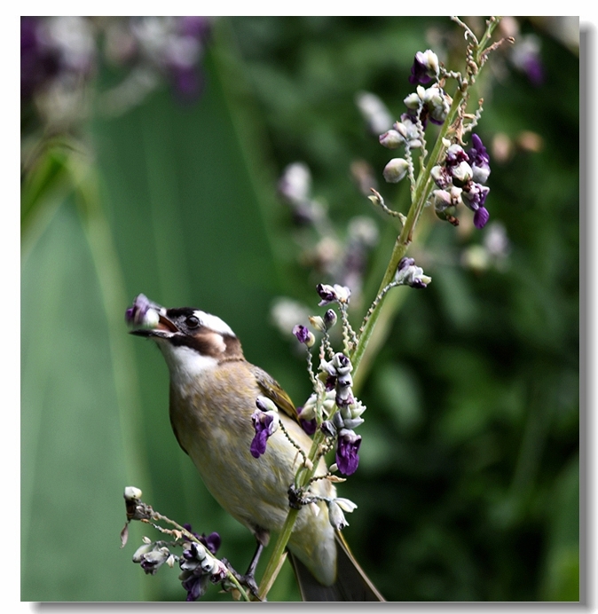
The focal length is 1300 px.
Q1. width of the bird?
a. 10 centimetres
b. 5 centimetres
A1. b

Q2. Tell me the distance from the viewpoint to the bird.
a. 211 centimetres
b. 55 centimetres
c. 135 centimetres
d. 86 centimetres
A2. b

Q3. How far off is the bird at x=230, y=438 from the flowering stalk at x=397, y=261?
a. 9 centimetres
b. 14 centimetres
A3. b

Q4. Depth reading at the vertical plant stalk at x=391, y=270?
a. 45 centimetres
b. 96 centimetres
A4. a

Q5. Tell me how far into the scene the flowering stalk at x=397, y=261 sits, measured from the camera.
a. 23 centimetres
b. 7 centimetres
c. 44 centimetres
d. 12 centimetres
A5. c

